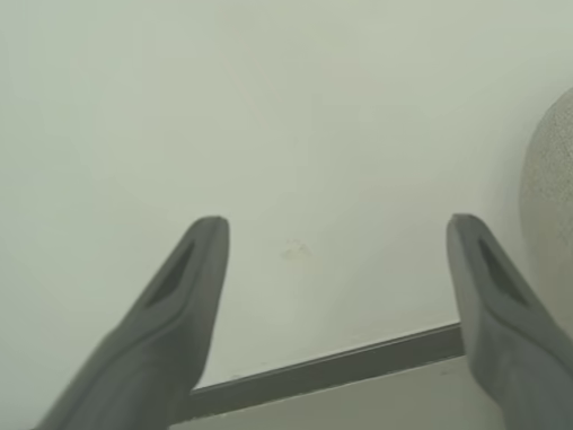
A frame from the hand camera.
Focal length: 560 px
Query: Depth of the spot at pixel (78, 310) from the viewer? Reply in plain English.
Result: Somewhere near 67.6 centimeters.
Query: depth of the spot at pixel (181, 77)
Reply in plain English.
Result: Roughly 49.0 centimeters from the viewpoint.
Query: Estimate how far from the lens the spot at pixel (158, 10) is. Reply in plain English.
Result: It's 46.0 centimeters away.
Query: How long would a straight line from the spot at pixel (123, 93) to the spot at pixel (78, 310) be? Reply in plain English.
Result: The distance is about 29.4 centimeters.
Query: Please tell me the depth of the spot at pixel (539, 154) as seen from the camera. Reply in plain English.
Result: Looks like 36.2 centimeters.
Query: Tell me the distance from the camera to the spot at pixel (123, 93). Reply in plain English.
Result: About 50.7 centimeters.
